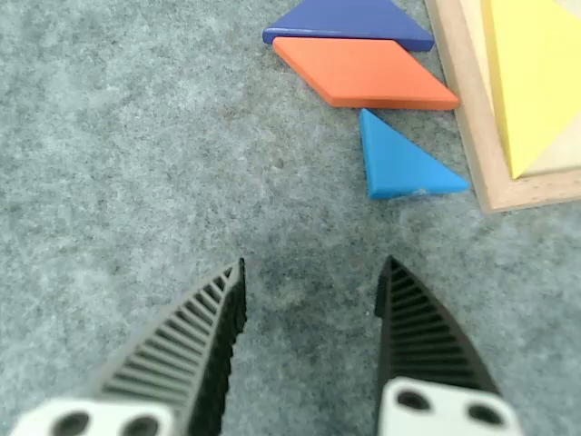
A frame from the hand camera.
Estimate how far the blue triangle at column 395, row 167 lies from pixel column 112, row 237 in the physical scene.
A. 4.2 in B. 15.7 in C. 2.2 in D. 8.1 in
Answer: A.
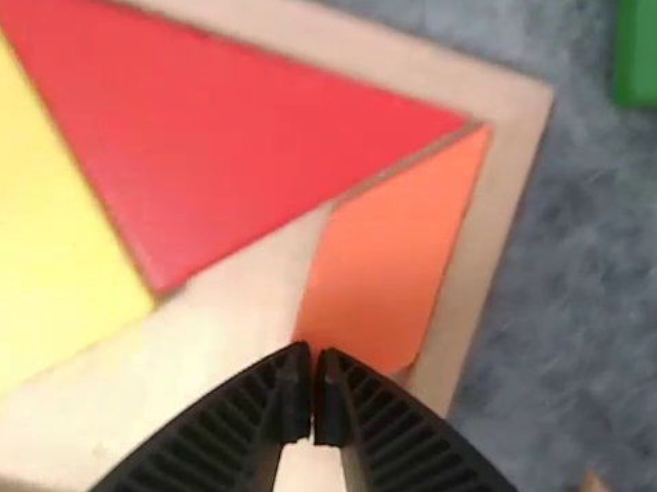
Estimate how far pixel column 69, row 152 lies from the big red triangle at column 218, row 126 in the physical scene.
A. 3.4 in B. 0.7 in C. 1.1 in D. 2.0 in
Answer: C.
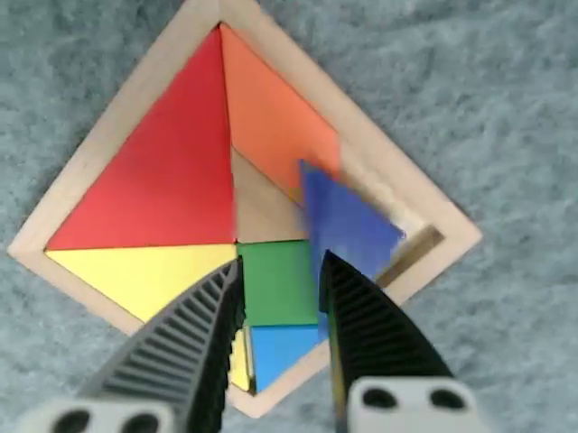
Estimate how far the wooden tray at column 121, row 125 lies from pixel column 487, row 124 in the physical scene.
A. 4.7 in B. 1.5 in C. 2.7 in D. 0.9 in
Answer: A.
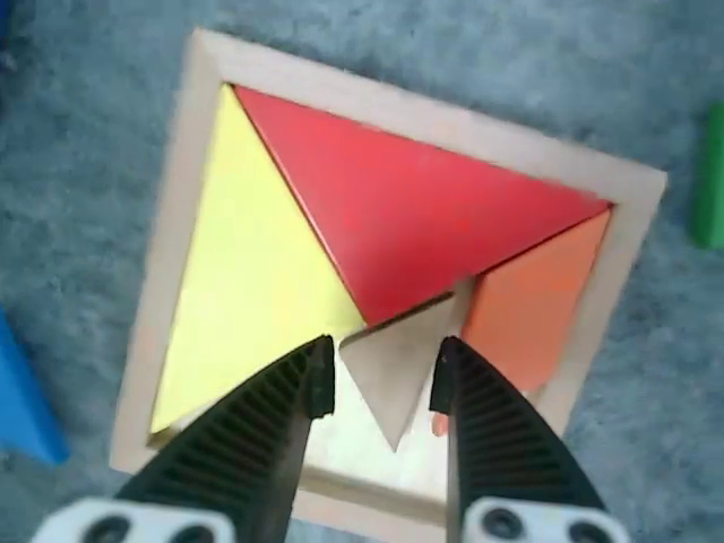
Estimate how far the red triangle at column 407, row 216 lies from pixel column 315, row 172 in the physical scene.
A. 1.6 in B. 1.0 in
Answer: B.
